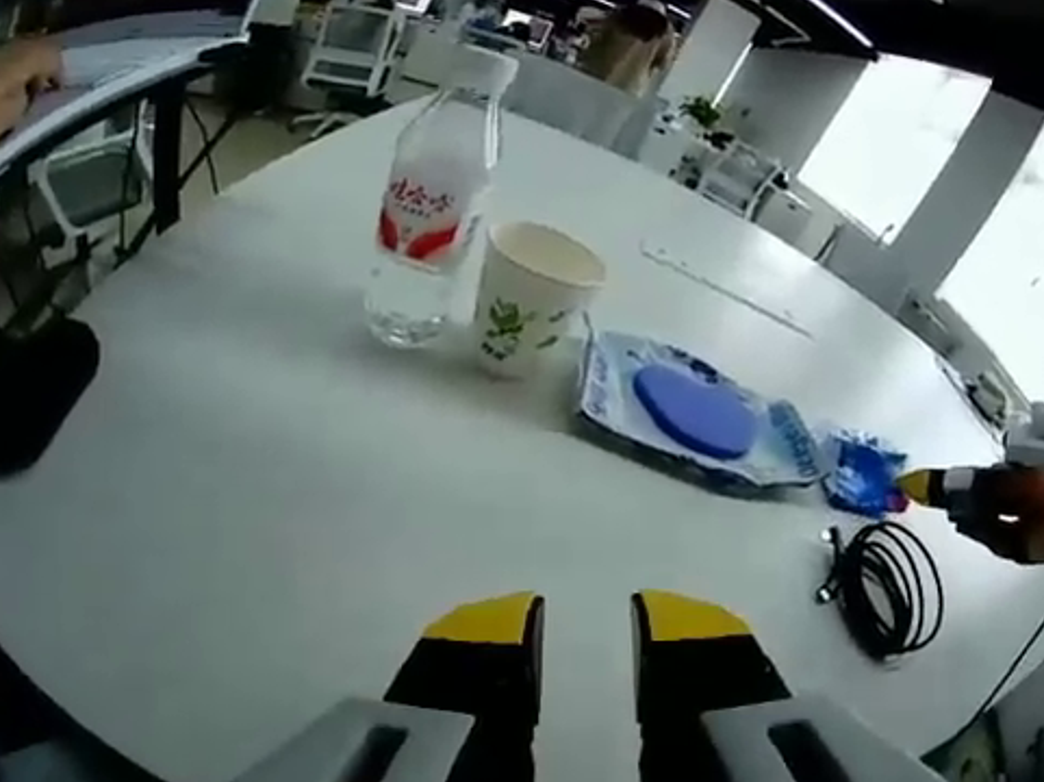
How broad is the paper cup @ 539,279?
approx. 0.059 m
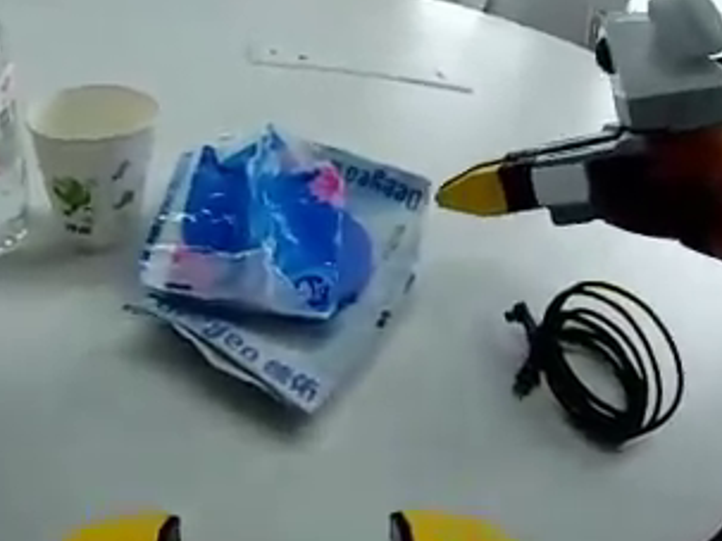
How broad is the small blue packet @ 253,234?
approx. 0.128 m
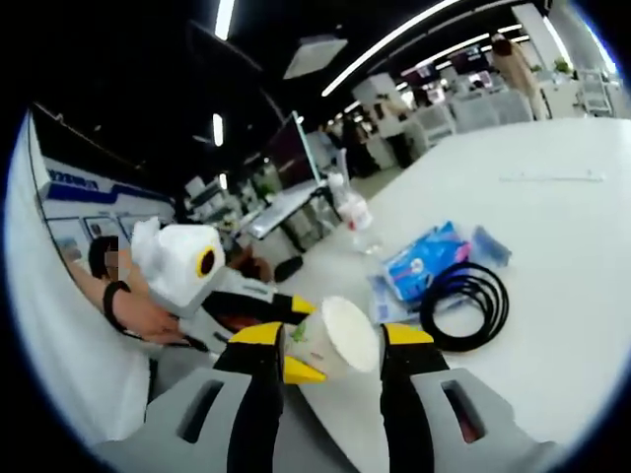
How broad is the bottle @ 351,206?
approx. 0.052 m
